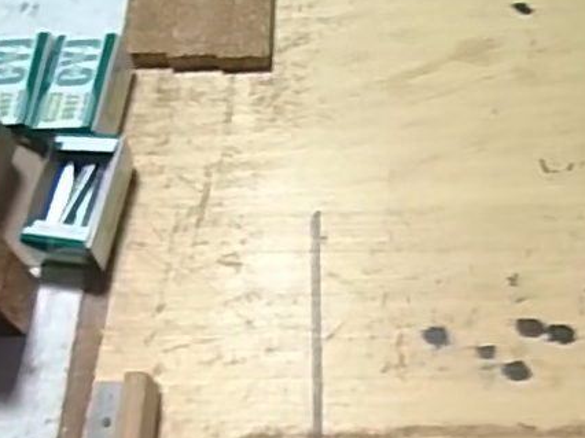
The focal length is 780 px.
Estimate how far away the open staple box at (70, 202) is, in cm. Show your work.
Edges: (95, 136), (60, 264)
Real span ≈ 11.5 cm
Apparent span = √((95 − 60)² + (264 − 136)²) = 133 px
Distance = focal length × real span ÷ apparent span = 780 × 11.5 ÷ 133 = 67.4 cm
